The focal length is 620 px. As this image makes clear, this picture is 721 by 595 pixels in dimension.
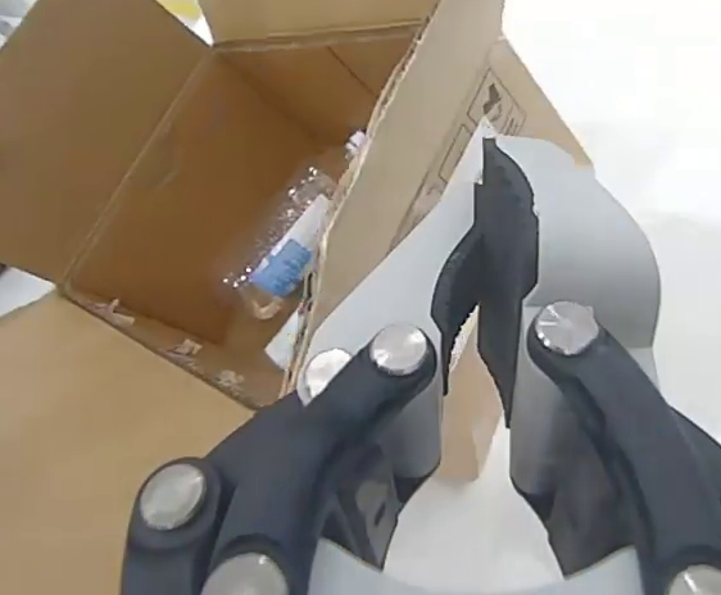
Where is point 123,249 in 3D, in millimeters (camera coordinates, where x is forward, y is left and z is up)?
(536, 189, 40)

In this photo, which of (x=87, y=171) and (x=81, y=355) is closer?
(x=81, y=355)

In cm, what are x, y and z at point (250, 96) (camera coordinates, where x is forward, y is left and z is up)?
(55.7, 10.3, 17.7)

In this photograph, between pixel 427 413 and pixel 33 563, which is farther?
pixel 33 563

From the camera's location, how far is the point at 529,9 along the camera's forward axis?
53.5cm

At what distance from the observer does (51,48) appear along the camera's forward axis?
0.463m

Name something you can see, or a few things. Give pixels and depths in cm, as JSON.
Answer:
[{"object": "box", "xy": [114, 149], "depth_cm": 51.0}]

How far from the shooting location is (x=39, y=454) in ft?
1.168

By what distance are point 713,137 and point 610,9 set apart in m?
0.172

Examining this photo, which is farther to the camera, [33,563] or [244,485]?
[33,563]

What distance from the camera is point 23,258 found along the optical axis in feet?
1.615

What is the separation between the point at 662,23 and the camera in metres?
0.432

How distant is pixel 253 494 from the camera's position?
0.251 ft

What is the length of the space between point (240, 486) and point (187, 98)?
504 mm

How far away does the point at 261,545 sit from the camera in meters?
0.072

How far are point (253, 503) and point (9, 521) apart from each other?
0.301 m

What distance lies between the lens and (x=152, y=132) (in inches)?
20.50
